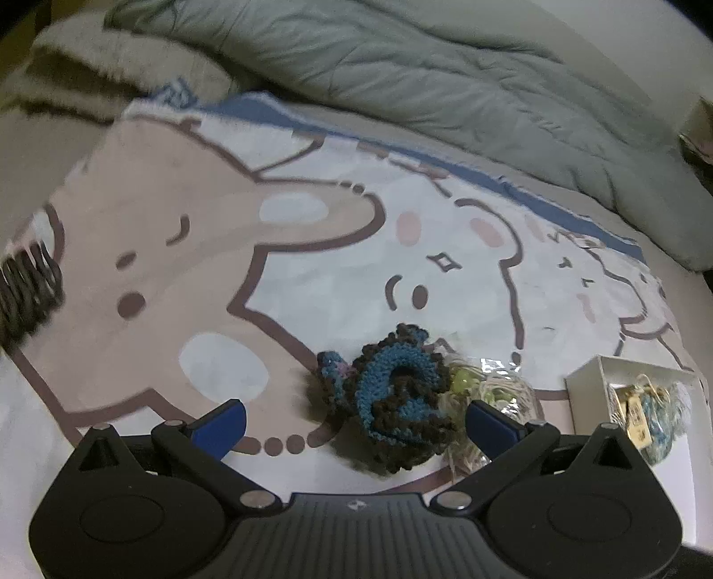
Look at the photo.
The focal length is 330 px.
When the grey duvet at (445,75) and the dark blue-and-brown crocheted scrunchie at (392,401) are compared by camera distance, the farther is the grey duvet.
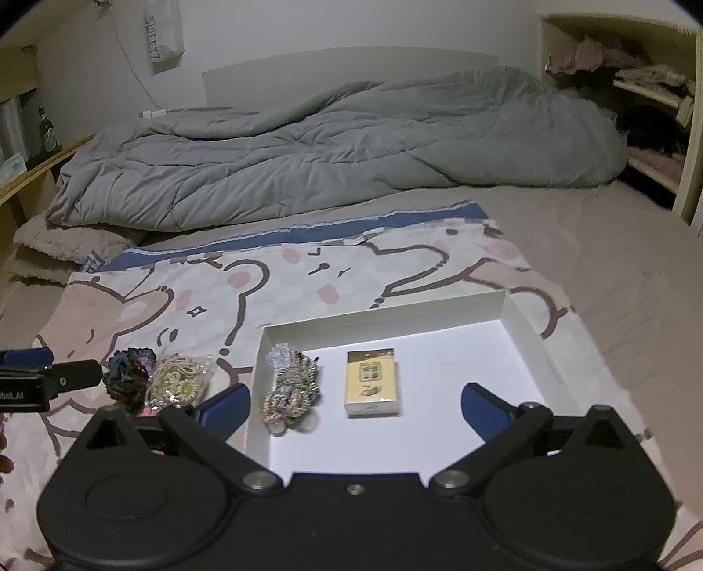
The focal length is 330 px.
When the spot at pixel (229,121) and the shallow white box at (382,317) are compared by camera distance, the farther is the spot at pixel (229,121).
